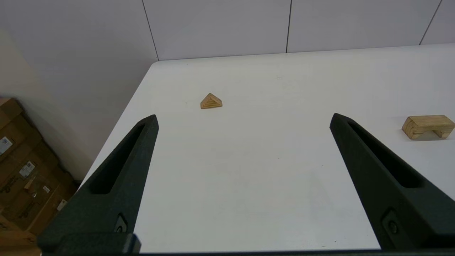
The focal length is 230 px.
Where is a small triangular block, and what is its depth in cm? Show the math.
Position in the image: (210, 101)
Endpoints: (201, 101), (219, 99)
Size in pixels = sqrt((219 - 201)^2 + (101 - 99)^2) = 18 px
Real size: about 4.2 cm
Distance from the camera = focal length * real size / size in pixels = 230 * 4.2 / 18 = 53.7 cm
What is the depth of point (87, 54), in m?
0.705
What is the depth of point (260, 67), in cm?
64.0
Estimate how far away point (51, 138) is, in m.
1.003
